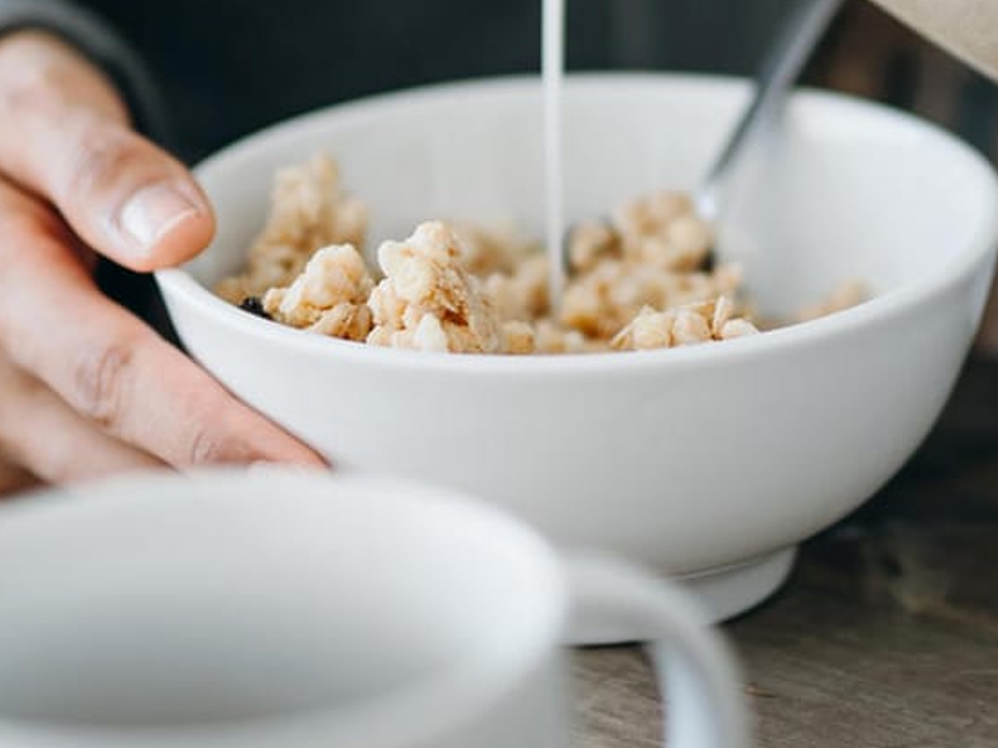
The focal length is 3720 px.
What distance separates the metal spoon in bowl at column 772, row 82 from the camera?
720 millimetres
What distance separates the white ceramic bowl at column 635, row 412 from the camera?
605 millimetres
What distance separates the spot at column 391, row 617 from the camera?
504 millimetres
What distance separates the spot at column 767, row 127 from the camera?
730 millimetres
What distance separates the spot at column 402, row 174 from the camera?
731 millimetres
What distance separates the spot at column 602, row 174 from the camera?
745 millimetres
